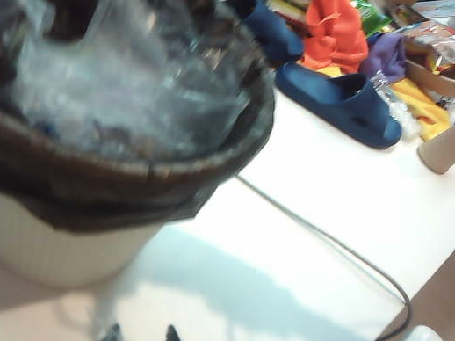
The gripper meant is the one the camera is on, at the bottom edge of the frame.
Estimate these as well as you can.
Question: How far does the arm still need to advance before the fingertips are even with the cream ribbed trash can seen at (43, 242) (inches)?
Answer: The fingertips would draw even with the cream ribbed trash can seen at (43, 242) after a forward move of 7.6in.

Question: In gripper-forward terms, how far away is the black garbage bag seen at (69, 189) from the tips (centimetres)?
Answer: Projected onto the approach axis, the distance from the fingertips to the black garbage bag seen at (69, 189) comes to 12.6cm.

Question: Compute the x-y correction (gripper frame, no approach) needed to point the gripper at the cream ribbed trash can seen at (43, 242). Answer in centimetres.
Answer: The alignment correction needed for the cream ribbed trash can seen at (43, 242) in the gripper's own frame is 10.5cm to the left and 12.2cm down.

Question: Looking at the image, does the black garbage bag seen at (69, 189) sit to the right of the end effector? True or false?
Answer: false

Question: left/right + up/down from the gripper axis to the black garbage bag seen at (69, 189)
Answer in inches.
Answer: The sideways and vertical offset from the gripper's axis to the black garbage bag seen at (69, 189) is 2.1in to the left and 1.3in down.

